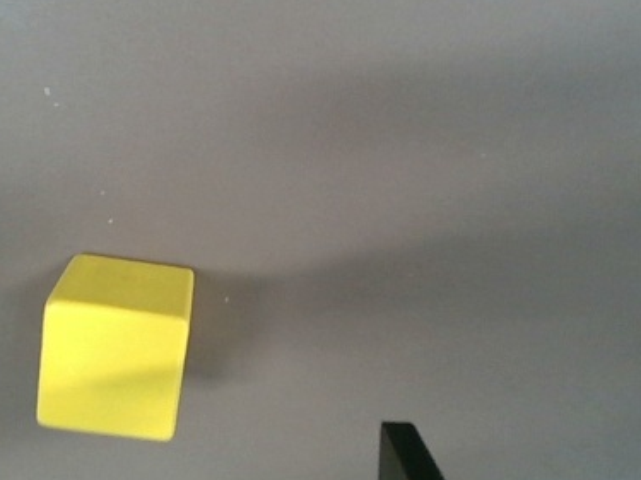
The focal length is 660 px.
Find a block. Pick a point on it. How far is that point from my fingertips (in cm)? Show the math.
Where the fingertips would meet: at (191, 438), depth: about 16.4 cm
Block: at (115, 339), depth: about 23.1 cm
Forward = object depth - fingertip depth = 23.1 - 16.4 = 6.7 cm
Right of the fingertips: about -3.1 cm
Down from the fingertips: about -1.0 cm
Straight-line distance = sqrt(forward^2 + right^2 + down^2) = sqrt(6.7^2 + (-3.1)^2 + (-1.0)^2) = 7.4 cm
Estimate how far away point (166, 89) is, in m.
0.256
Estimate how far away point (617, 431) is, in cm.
30.2
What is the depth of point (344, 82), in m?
0.257
